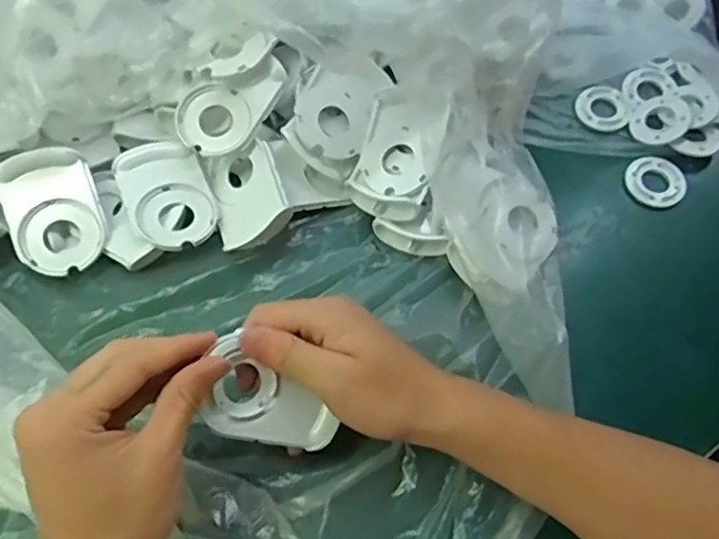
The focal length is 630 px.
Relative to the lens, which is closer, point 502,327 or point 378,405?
point 378,405

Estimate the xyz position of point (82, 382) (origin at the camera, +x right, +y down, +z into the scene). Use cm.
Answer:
(-12.5, 5.1, 29.3)

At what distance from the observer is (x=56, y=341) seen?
0.43 metres

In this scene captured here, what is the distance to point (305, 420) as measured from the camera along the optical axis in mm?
352

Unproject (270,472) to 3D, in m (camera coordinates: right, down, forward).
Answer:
(-0.053, 0.121, 0.378)

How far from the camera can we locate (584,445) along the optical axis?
317mm

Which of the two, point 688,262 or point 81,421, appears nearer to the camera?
point 81,421

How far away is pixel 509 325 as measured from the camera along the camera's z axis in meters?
0.39

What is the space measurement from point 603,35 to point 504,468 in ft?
1.22

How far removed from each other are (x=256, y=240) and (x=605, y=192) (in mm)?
261

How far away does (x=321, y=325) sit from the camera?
0.33m

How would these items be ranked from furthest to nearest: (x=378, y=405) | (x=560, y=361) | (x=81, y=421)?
1. (x=560, y=361)
2. (x=378, y=405)
3. (x=81, y=421)

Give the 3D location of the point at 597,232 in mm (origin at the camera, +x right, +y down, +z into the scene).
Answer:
(173, -27, 446)

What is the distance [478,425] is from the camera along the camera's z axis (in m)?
0.32

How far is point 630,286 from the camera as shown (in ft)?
1.42

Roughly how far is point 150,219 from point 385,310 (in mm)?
172

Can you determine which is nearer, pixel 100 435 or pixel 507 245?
pixel 100 435

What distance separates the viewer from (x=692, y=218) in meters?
0.45

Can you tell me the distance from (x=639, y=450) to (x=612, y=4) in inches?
15.78

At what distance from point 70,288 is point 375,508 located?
0.832 feet

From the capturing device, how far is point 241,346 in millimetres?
330

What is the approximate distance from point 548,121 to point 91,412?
386 mm

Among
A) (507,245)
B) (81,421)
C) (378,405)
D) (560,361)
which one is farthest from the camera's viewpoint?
(507,245)
